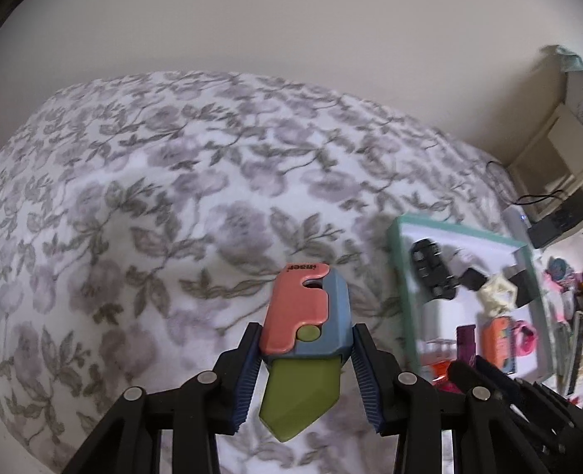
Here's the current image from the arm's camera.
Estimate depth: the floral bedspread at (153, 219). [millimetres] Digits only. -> 243
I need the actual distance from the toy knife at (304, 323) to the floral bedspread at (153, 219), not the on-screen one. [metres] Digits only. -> 0.211
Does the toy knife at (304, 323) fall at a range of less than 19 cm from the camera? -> Yep.
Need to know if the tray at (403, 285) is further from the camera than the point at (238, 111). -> Nope.
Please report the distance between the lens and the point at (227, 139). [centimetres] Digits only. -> 32.1
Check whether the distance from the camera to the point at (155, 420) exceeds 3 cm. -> Yep.
